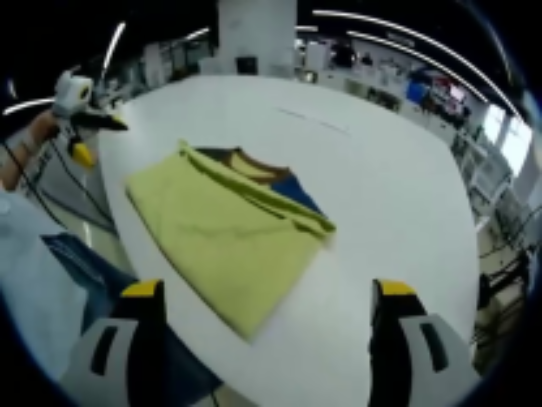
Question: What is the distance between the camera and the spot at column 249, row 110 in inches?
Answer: Approx. 21.6 in.

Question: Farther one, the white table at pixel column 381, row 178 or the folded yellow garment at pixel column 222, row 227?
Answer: The white table.

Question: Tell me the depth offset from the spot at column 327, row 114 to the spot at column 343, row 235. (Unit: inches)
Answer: Approx. -12.5 in.

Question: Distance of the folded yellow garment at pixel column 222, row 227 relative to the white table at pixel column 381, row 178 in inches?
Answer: Approx. 12.4 in.

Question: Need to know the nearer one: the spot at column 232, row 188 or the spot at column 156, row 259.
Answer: The spot at column 156, row 259.

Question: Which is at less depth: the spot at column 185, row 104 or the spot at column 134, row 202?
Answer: The spot at column 134, row 202.

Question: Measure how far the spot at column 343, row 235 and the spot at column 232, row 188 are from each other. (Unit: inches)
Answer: Approx. 7.1 in.

